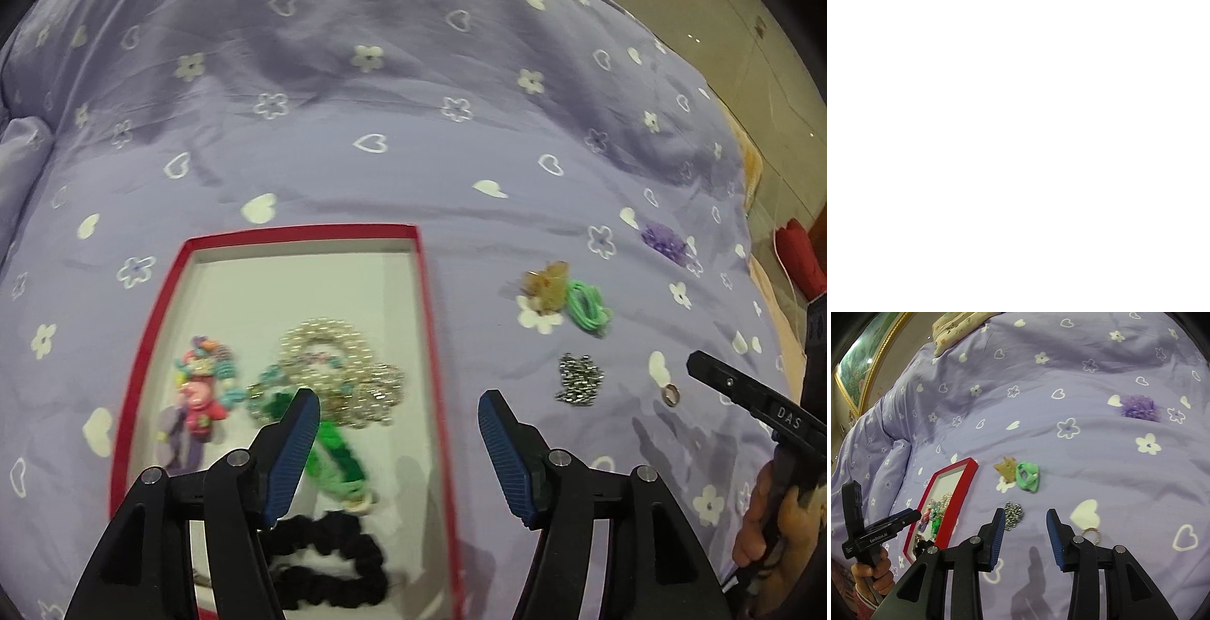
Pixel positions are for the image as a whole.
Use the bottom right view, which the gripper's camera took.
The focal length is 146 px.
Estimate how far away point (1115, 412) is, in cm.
22.6
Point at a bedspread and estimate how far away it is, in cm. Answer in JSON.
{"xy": [1044, 418], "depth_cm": 29.6}
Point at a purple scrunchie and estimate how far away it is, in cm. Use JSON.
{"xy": [1139, 407], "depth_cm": 17.0}
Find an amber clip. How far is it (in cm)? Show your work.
Pixel: (1006, 469)
Edge pixels: (1001, 475), (1017, 462)
Size in the image = sqrt((1017 - 1001)**2 + (475 - 462)**2) = 21 px
Real size ~ 3.4 cm
Distance = focal length * real size / size in the image = 146 * 3.4 / 21 = 23.6 cm
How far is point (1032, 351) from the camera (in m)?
0.322
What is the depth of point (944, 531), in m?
0.229
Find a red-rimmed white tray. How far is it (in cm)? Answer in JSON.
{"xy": [963, 482], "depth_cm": 29.6}
